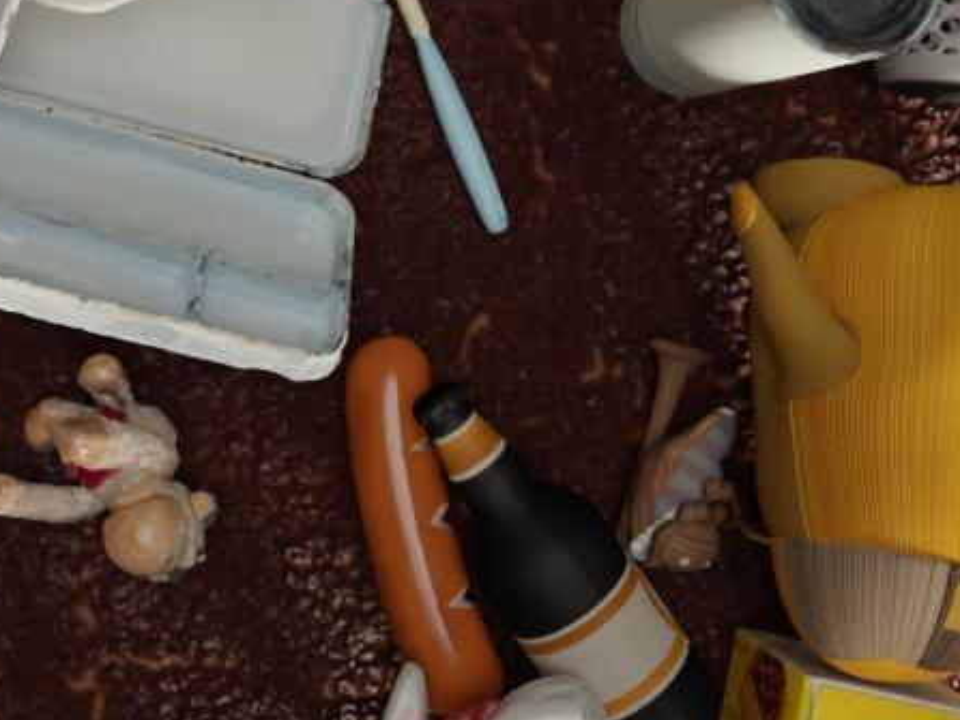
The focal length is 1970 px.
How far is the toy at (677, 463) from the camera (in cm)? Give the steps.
Edges: (703, 351), (664, 571)
True size ≈ 9.7 cm
Size in pixels = √((703 − 664)² + (571 − 351)²) = 223 px
Distance from the camera = focal length × true size ÷ size in pixels = 1970 × 9.7 ÷ 223 = 85.7 cm
